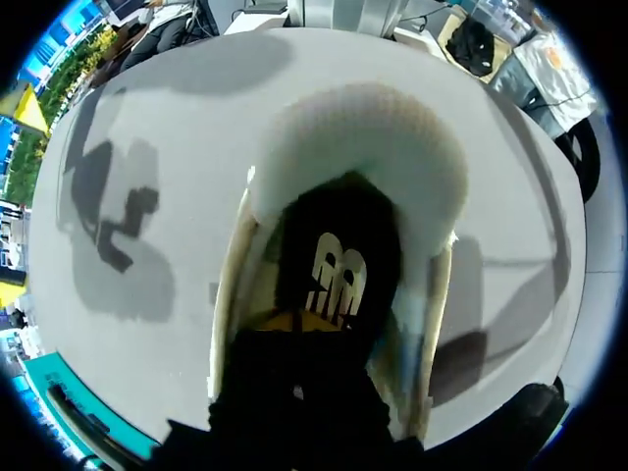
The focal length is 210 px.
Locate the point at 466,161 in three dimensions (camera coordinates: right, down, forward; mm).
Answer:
(158, -73, 151)

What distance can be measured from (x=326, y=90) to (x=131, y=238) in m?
0.230

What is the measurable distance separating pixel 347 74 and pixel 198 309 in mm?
255

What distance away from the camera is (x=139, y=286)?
14.3cm

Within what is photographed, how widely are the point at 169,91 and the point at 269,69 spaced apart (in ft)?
0.410

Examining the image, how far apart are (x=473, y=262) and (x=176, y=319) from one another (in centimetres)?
26.7

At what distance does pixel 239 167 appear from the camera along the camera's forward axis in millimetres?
151

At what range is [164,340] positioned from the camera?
0.139 meters

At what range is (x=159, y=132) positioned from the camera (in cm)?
15.6

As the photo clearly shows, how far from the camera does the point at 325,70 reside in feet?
0.525

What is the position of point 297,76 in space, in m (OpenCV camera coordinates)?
(-0.009, -0.155, 0.159)

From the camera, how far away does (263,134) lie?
0.153m

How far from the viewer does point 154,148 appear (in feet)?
0.505

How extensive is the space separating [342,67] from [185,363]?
1.068 feet

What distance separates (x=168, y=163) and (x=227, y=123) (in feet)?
0.217

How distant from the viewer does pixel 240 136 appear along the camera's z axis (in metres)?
0.153

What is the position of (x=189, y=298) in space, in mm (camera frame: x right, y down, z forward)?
(-94, 51, 143)

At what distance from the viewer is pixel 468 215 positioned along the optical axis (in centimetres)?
14.6
